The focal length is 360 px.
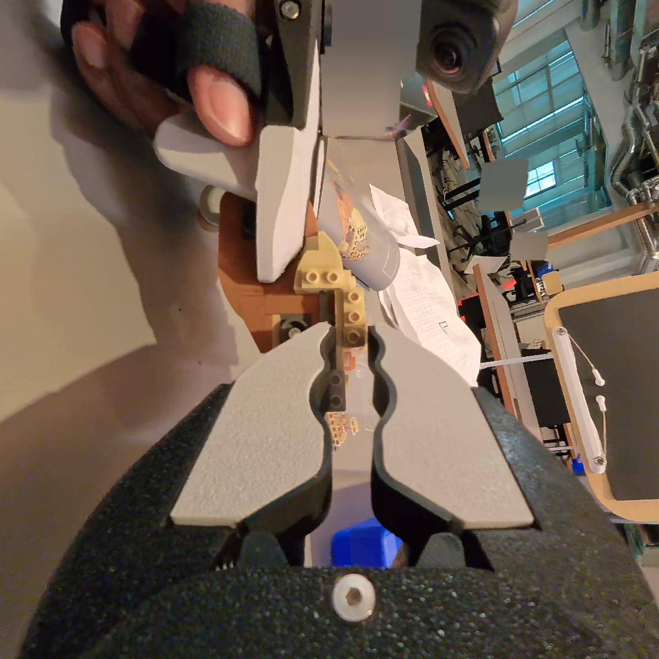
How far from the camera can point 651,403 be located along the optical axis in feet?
1.474

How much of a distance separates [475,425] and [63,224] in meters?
0.181

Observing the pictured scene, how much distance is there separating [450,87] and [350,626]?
23.5 cm

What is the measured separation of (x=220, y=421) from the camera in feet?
0.274

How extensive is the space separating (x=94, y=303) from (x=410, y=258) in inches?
15.01

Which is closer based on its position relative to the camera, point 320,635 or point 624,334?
point 320,635

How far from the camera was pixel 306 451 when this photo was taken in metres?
0.075

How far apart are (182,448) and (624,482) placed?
579mm

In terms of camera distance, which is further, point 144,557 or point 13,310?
point 13,310

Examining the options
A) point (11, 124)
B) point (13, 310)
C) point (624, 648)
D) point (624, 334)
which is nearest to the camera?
point (624, 648)

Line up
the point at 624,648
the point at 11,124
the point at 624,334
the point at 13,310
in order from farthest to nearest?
the point at 624,334
the point at 11,124
the point at 13,310
the point at 624,648

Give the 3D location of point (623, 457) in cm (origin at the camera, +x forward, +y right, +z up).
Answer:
(44.0, 39.8, -17.4)

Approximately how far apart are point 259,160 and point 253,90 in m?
0.025

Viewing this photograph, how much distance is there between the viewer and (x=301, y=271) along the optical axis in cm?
14.3

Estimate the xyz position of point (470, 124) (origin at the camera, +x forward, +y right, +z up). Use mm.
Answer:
(3141, 1252, 1762)

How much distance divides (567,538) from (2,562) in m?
0.160

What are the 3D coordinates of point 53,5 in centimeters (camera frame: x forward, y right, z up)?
(19.2, -13.1, 15.3)

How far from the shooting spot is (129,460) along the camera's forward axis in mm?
152

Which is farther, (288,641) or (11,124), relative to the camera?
(11,124)

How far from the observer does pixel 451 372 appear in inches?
3.89

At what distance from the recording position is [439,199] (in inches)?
192.57

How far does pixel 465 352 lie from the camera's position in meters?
0.449

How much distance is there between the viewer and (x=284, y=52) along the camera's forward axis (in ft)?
0.445
